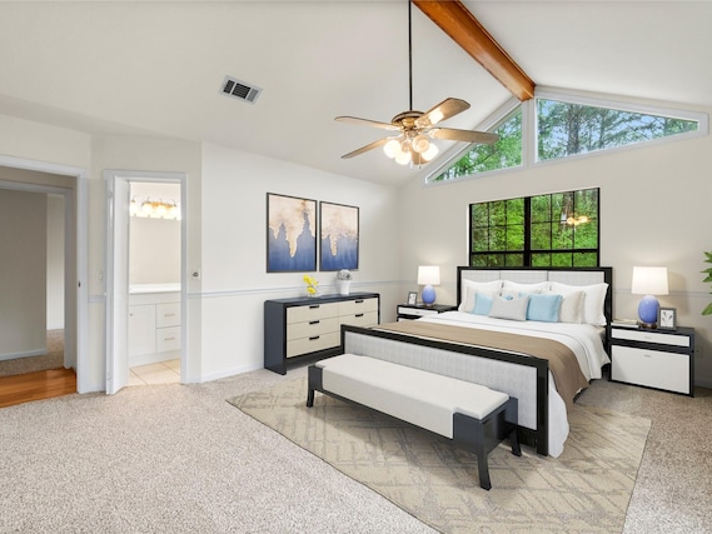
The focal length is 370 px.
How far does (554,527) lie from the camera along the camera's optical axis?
1.83 meters

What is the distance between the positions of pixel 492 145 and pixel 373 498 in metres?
4.87

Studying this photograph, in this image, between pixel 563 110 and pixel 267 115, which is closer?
pixel 267 115

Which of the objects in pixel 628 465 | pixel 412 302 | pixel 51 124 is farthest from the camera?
pixel 412 302

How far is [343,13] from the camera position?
300 centimetres

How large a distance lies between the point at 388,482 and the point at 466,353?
3.58 ft

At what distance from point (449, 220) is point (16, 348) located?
6218 mm

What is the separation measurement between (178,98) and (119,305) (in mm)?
2139

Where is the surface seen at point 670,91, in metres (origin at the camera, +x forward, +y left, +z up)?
(3.70, -3.12, 1.74)

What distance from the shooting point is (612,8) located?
274cm

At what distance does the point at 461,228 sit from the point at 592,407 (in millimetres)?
3066

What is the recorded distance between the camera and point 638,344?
3797mm

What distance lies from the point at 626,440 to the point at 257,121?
432 centimetres

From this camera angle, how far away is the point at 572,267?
463 cm

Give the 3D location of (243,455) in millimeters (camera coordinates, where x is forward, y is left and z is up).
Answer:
(2537, 764, -1284)

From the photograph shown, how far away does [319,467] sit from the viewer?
2.39 m

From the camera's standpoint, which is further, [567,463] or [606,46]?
[606,46]

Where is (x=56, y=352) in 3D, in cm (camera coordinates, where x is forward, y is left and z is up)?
(524, 419, -119)

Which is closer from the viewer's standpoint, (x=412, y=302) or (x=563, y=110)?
(x=563, y=110)

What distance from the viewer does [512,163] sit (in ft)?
17.1

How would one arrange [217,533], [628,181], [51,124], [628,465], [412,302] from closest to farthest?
[217,533], [628,465], [51,124], [628,181], [412,302]

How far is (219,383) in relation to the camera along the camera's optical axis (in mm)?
4054

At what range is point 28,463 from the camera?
95.4 inches
